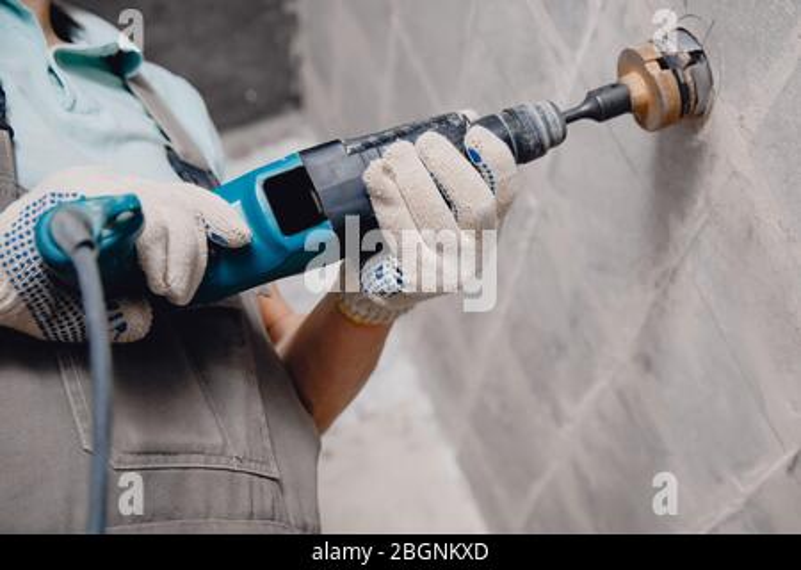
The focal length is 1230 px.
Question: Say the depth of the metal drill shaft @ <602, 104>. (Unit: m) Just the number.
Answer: 0.945

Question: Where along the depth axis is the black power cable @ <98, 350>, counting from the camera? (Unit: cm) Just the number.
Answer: 78.4

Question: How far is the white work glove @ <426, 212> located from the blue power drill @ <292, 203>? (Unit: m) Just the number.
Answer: 0.114

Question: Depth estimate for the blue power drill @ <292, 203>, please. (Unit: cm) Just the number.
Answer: 96.0

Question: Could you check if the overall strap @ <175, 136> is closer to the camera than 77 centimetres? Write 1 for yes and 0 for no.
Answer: 0

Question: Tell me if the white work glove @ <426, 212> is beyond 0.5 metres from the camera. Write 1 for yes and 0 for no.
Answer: 1

